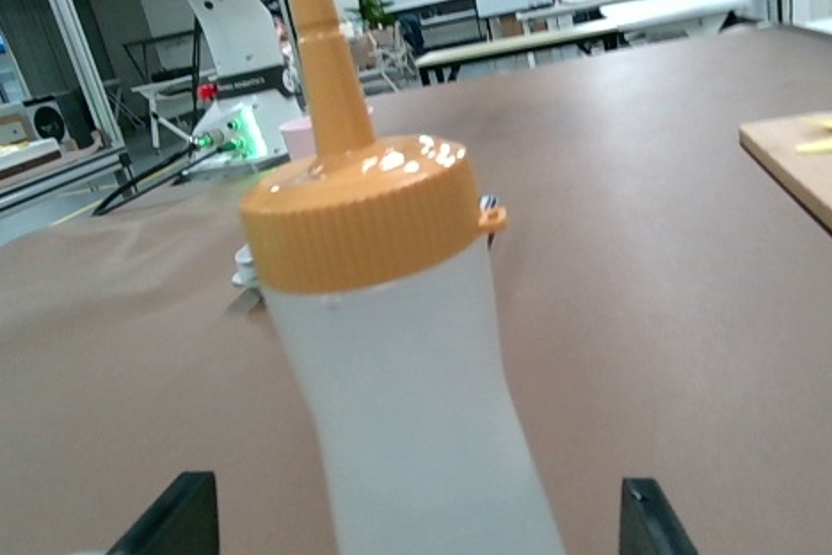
Operator: How far does the bottle at (365, 232) lie from the point of view of this shot? A rough figure will do.
Robot: Roughly 13 cm.
Operator: Need the vertical delta between the gripper's pointing axis and the bottle at (365, 232) in gripper coordinates. A rough figure will do.
Robot: 6 cm up.
Operator: How much left-right adjustment before the fingers are lined up with the bottle at (365, 232)? A rough figure will do.
Robot: 1 cm to the left.
